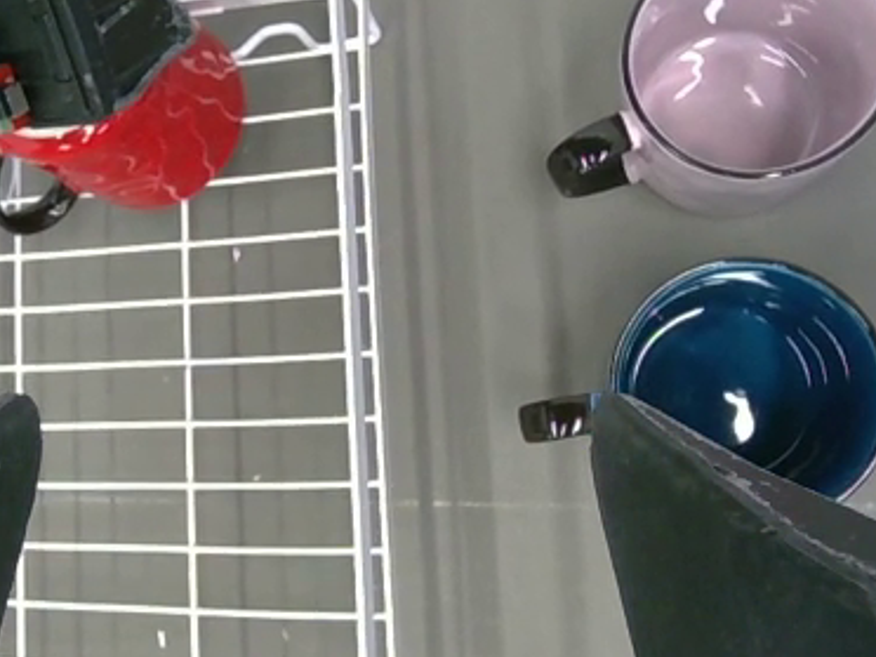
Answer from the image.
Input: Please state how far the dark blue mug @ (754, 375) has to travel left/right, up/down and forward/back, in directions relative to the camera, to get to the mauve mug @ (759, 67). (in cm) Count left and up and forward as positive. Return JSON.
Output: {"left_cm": -1.1, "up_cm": 13.1, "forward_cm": 1.9}
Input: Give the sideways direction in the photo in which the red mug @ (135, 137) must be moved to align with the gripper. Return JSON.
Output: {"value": "right"}
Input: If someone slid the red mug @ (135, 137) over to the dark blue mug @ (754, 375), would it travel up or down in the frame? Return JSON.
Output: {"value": "down"}
